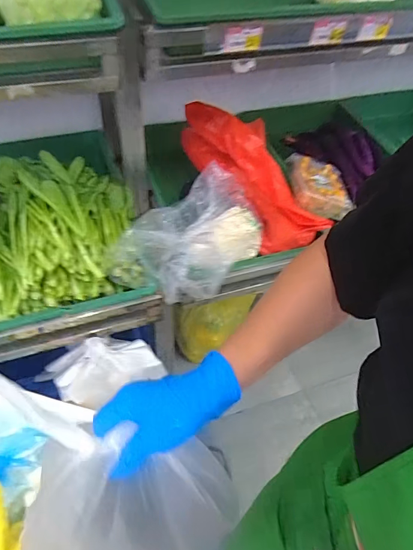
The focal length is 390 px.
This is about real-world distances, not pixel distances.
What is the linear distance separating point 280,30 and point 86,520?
794mm

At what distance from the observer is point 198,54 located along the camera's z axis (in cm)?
69.6

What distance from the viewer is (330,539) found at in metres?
0.375

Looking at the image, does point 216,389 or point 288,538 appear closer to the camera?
point 216,389

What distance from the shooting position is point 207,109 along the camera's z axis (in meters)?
0.921

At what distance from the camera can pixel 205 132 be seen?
0.917m

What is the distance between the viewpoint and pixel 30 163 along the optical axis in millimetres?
727

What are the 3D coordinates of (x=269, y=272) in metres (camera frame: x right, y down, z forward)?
(0.134, -0.004, 0.837)

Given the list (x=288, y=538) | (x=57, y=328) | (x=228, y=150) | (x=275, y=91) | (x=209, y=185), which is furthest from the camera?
(x=275, y=91)

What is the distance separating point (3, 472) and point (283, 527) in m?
0.575

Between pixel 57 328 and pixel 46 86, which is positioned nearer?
pixel 46 86

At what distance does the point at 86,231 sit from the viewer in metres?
0.721

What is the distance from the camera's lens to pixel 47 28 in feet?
1.932

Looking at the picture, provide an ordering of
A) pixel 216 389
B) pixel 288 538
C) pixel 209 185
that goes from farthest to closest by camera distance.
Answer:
pixel 209 185, pixel 288 538, pixel 216 389

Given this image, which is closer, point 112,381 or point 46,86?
point 46,86

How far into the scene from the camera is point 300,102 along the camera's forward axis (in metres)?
1.165

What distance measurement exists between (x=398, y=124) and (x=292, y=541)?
1.346 m

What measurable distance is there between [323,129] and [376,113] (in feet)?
1.144

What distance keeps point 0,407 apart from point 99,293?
0.347 m

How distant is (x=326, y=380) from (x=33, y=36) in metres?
1.229

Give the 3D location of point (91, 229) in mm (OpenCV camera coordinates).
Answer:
(-222, -87, 735)

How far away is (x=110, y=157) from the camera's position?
3.705 ft

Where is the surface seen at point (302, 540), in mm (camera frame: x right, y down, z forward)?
(116, 322, 467)
